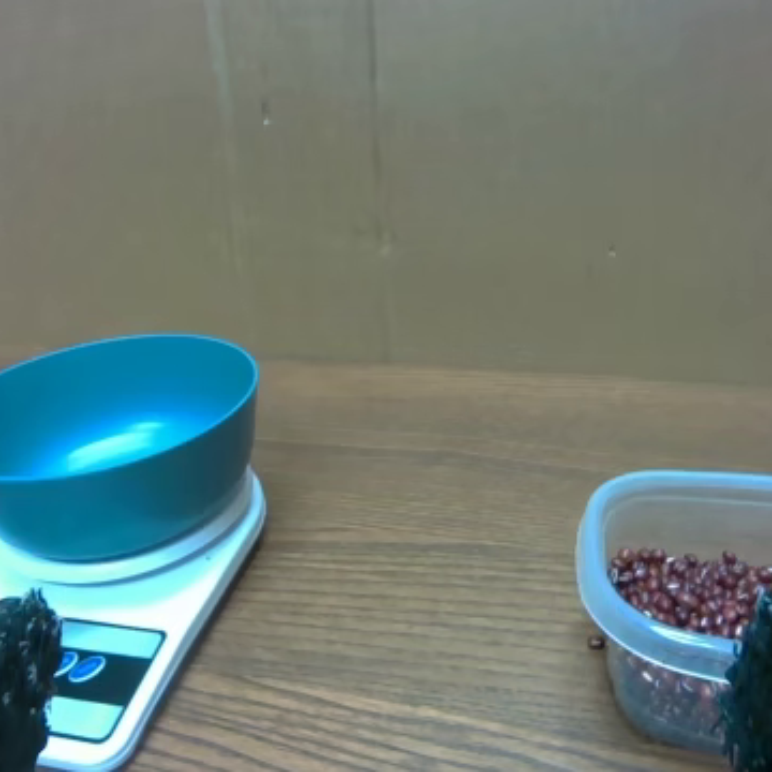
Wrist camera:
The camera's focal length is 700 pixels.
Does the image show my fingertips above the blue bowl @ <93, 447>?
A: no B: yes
A

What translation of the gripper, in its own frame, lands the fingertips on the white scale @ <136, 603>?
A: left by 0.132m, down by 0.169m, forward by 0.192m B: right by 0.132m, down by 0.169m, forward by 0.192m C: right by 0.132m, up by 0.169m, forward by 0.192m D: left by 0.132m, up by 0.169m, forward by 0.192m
A

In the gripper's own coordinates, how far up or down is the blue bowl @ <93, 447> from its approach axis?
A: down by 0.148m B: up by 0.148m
A

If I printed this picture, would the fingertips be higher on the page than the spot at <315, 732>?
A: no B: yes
B

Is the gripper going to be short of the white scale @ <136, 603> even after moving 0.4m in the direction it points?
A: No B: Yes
A

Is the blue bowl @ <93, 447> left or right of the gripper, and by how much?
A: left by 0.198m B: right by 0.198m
A

